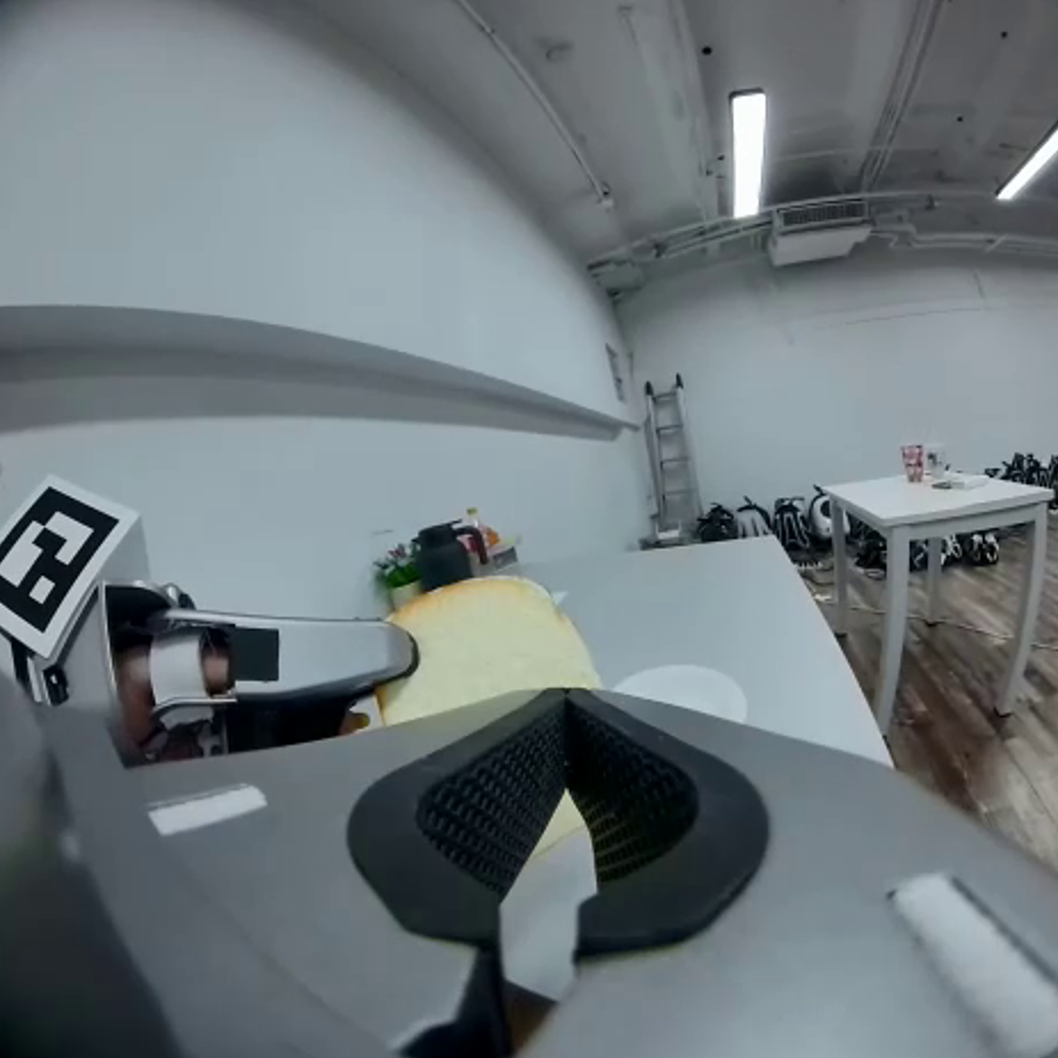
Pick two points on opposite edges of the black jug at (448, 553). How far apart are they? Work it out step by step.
True span ~ 17.6 cm
Opposite edges: (416, 562), (483, 545)
Span in pixels = sqrt((483 - 416)**2 + (562 - 545)**2) = 69 px
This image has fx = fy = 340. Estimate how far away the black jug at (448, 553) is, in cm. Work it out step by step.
Depth = focal length * true span / span in pixels = 340 * 17.6 / 69 = 86.7 cm
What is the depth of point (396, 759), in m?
0.063
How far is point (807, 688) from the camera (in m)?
0.289
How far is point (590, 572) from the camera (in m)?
0.918
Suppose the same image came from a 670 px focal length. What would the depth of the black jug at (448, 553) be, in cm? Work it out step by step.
Depth = focal length * true span / span in pixels = 670 * 17.6 / 69 = 170.9 cm
